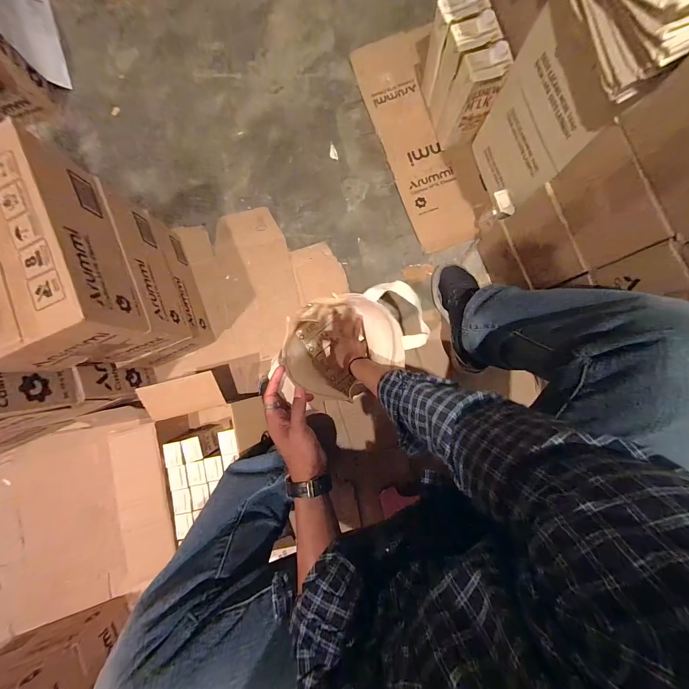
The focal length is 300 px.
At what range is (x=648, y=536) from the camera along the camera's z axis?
0.499 ft

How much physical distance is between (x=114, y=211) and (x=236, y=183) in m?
0.330

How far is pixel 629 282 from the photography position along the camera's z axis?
0.416m

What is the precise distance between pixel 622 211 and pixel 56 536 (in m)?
1.302

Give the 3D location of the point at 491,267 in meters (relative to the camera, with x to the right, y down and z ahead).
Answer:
(0.355, -0.186, 0.718)

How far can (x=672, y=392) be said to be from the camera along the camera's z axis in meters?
0.255

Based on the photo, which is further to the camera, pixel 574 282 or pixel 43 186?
pixel 574 282

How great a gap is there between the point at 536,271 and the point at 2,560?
1.345 meters

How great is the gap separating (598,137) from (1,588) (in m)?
1.459

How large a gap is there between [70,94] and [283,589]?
1232 millimetres

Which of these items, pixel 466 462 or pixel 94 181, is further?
pixel 94 181

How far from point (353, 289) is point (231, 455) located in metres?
0.463

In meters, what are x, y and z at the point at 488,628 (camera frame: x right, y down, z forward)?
(0.096, 0.189, 0.198)

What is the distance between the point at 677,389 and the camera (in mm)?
253

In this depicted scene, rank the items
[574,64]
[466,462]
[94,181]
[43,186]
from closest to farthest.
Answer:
[466,462], [43,186], [574,64], [94,181]

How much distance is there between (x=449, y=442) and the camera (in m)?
0.346

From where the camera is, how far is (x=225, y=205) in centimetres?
77.2

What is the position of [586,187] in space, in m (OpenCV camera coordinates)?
(0.348, -0.226, 0.429)

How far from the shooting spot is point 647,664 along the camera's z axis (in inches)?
4.89

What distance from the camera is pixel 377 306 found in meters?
0.554

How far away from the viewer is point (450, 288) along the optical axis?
0.690 metres

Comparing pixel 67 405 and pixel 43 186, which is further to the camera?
pixel 67 405

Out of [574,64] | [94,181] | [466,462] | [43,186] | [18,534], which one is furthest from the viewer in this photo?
[18,534]
